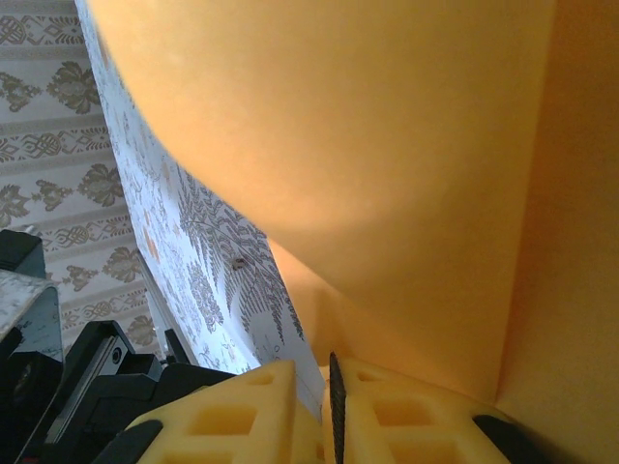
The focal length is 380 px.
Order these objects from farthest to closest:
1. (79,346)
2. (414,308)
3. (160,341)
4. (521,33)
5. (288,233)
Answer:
(160,341), (79,346), (288,233), (414,308), (521,33)

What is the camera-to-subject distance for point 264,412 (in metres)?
0.065

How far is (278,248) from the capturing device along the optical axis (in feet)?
0.346

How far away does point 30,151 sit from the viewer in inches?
20.14

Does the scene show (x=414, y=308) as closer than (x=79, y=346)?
Yes

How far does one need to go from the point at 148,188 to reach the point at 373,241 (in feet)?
0.984

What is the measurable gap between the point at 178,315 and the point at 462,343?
0.371 meters

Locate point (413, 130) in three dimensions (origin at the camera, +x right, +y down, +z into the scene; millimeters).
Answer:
(16, -16, 60)

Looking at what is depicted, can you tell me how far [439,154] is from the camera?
0.189 ft

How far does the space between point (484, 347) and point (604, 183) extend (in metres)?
0.032

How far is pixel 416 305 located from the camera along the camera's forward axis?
0.232 feet

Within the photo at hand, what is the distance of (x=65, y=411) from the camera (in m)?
0.116

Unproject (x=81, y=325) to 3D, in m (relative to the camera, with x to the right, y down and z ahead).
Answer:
(-0.390, 0.158, 0.632)

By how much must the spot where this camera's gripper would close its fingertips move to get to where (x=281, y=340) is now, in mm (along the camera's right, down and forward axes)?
(-13, 6, 52)

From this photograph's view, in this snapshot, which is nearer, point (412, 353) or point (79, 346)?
point (412, 353)

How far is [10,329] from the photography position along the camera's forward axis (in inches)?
2.51

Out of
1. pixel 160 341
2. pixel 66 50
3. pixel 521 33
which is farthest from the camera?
pixel 160 341

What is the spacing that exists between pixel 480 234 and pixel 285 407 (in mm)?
46

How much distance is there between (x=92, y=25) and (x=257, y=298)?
362 millimetres

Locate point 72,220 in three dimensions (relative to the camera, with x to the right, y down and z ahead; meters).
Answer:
(-0.367, -0.016, 0.571)

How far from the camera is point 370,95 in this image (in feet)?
0.209

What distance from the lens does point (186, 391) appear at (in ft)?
0.389

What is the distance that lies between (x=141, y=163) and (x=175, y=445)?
314mm

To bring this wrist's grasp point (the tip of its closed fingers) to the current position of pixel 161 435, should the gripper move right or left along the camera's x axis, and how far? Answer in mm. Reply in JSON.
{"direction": "left", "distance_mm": 25}

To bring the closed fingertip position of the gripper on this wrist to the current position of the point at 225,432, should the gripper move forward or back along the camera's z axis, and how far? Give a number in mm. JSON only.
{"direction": "back", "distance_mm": 23}

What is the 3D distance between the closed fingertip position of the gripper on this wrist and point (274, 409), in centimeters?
2.9

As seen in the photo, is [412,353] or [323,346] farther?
[323,346]
